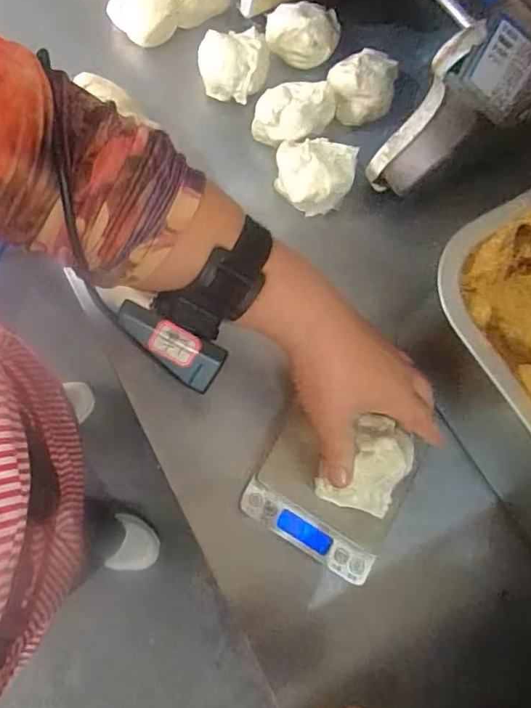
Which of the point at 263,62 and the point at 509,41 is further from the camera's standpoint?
the point at 263,62

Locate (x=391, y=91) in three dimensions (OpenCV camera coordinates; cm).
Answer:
(11.6, -25.2, 51.0)

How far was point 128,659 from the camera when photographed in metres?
1.152

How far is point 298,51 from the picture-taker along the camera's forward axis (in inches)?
19.94

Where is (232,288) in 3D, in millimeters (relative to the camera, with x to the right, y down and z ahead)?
(-21, -39, 304)

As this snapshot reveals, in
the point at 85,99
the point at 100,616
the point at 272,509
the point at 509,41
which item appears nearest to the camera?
the point at 85,99

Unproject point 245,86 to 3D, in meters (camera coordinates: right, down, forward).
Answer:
(-0.021, -0.255, 0.487)

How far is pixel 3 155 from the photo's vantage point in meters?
0.236

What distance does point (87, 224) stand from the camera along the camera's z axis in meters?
0.270

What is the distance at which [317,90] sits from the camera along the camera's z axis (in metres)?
0.475

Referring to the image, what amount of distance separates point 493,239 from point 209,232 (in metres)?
0.179

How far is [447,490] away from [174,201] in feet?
1.060

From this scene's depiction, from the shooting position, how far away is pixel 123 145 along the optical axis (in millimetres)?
263

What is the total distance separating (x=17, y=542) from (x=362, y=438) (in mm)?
230

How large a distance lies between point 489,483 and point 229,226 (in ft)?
0.991

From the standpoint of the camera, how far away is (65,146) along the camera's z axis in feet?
0.821

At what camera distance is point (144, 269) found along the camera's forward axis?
29.3 cm

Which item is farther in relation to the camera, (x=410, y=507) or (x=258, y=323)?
(x=410, y=507)

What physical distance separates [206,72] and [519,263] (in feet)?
1.050

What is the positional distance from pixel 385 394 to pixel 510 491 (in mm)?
175

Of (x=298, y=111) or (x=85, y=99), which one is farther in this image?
(x=298, y=111)

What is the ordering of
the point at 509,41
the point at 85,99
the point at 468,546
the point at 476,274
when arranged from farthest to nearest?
the point at 468,546
the point at 476,274
the point at 509,41
the point at 85,99

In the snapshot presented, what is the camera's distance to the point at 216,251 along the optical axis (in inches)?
11.68
